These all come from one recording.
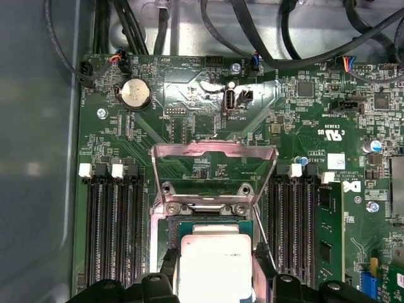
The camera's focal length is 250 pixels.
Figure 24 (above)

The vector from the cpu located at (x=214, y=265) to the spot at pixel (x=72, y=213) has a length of 10.1 cm.
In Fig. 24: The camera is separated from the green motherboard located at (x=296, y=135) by 18.1 cm.
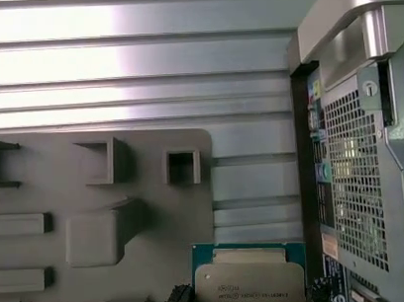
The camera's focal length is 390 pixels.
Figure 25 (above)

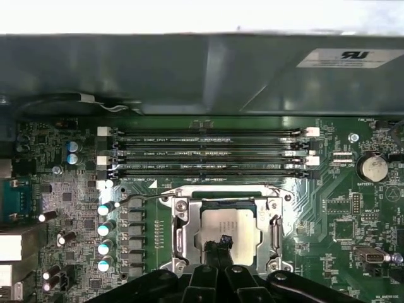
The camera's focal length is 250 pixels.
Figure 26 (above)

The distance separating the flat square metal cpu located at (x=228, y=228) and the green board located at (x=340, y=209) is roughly 9.1 cm.
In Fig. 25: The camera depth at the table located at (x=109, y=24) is 37.0 cm.
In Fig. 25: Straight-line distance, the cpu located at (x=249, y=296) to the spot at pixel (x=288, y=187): 22.1 cm.
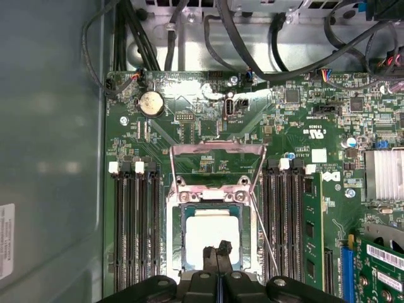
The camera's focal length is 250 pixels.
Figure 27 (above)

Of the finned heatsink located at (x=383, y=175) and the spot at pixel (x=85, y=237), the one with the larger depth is the finned heatsink located at (x=383, y=175).
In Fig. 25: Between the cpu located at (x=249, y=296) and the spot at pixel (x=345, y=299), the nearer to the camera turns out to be the cpu located at (x=249, y=296).
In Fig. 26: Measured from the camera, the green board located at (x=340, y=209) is 19.6 cm away.
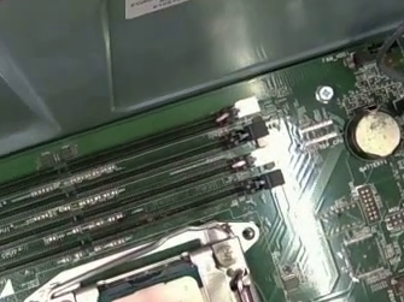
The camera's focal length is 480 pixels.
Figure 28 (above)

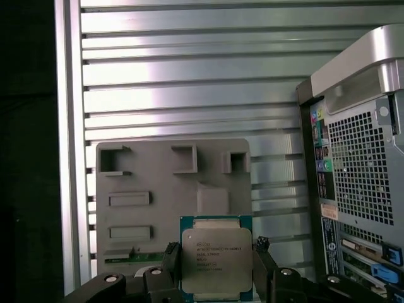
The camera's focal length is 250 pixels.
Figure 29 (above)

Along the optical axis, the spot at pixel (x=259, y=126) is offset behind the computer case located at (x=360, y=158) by 10.8 cm.
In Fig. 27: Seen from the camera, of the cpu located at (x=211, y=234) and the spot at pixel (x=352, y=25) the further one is the spot at pixel (x=352, y=25).
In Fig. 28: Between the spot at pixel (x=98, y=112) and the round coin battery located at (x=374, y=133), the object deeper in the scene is the round coin battery located at (x=374, y=133).
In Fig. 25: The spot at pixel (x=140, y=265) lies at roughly 35.2 cm from the camera.
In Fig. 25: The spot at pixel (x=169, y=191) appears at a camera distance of 35.6 cm.
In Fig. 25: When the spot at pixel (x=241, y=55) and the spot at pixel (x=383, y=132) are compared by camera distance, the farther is the spot at pixel (x=241, y=55).
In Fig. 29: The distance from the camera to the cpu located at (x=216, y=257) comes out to 14.9 cm.
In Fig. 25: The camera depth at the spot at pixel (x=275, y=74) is 36.6 cm.
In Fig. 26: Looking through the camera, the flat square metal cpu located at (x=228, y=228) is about 18.6 cm away.
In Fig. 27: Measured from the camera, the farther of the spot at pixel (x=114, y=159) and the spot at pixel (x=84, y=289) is the spot at pixel (x=114, y=159).
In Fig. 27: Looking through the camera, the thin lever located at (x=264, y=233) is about 20.9 cm away.
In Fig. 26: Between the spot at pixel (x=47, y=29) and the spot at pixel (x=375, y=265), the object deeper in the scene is the spot at pixel (x=375, y=265).
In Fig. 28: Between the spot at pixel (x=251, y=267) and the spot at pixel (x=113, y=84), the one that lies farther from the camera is the spot at pixel (x=251, y=267).
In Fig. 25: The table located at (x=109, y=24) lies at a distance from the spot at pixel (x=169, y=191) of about 16.6 cm.
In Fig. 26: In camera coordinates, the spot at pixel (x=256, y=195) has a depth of 19.1 cm.
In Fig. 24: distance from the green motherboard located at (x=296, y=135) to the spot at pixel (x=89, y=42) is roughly 17.2 cm
